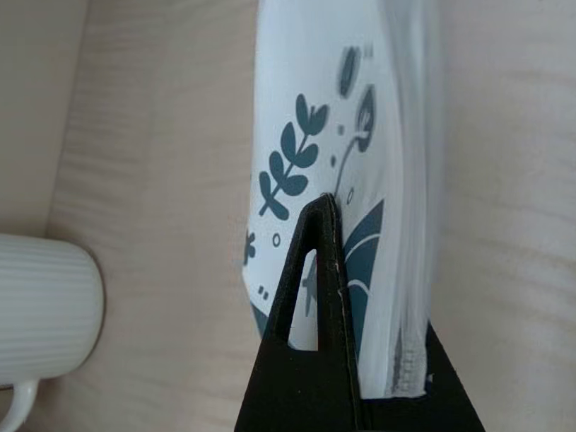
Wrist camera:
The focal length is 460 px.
Give me the depth of the point at (163, 259).
282 millimetres
Nearer to camera: the point at (468, 309), or the point at (162, 267)?
the point at (468, 309)
Where along the depth axis is the point at (492, 117), counting from the camera?
191 millimetres
does the point at (132, 359) sit closer to the lens than the point at (512, 90) does
no
camera to the point at (198, 411) distance pls
249 millimetres
Tell me how far it is between the point at (163, 259) and the point at (162, 267).
5 millimetres
